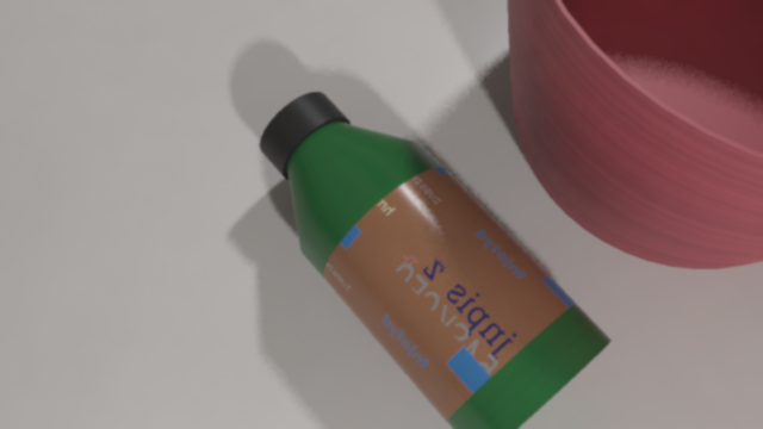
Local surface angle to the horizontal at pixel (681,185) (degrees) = 83
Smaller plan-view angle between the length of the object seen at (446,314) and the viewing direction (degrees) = 41
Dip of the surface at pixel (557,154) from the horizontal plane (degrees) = 80
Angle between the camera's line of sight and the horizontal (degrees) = 68
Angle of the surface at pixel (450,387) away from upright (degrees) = 34
